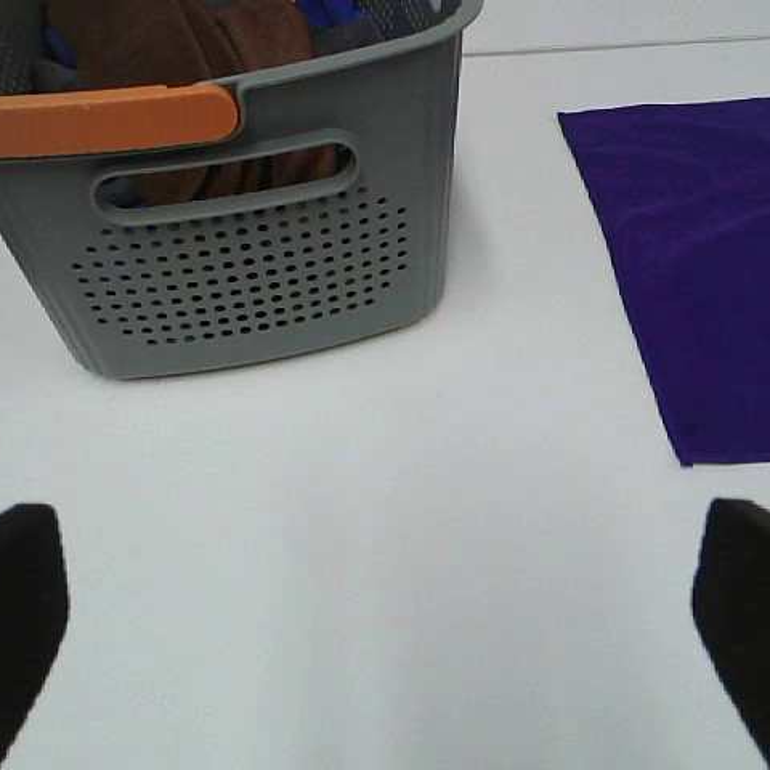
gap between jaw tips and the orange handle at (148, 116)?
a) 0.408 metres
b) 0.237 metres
b
